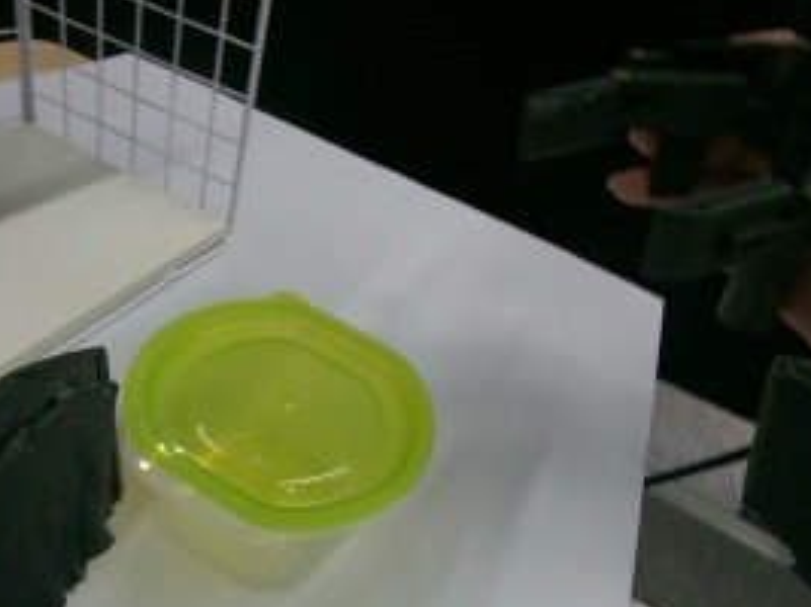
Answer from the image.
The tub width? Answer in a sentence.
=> The estimated width of the tub is 10.6 centimetres.
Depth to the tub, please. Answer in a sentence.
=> The tub is at a depth of 22.4 centimetres.
